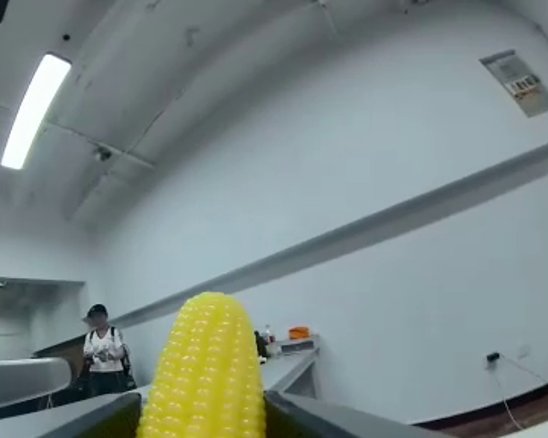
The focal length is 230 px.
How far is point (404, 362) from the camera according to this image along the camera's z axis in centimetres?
128.1

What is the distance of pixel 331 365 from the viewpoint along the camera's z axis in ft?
4.669

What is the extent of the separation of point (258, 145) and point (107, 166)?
170.7 cm

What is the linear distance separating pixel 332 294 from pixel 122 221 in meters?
2.563

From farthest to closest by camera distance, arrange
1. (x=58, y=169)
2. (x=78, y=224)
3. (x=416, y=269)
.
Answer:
1. (x=78, y=224)
2. (x=58, y=169)
3. (x=416, y=269)

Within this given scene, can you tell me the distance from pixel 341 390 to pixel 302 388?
11.05 inches

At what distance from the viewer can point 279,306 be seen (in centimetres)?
167.5

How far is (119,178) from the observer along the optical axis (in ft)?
7.911

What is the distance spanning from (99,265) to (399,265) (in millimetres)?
3435

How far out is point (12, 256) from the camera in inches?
62.32

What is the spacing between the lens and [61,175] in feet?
7.009

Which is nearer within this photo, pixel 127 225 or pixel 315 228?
pixel 315 228

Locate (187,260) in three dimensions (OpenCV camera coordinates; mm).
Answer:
(-778, 368, 1990)

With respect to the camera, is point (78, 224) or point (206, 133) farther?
point (78, 224)

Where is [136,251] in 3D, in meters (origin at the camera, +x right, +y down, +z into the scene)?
(-1.560, 0.322, 2.311)

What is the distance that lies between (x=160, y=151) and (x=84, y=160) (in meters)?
0.949

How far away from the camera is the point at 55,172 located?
6.736ft

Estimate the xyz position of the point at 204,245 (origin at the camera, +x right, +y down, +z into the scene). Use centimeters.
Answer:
(-59.8, 22.1, 196.0)

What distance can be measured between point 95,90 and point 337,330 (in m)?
2.841

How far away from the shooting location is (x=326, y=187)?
169.0 centimetres

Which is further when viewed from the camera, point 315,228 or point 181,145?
point 181,145

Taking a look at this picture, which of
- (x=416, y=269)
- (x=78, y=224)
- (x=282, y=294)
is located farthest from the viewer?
(x=78, y=224)

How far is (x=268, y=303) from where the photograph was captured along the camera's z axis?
171.2 centimetres
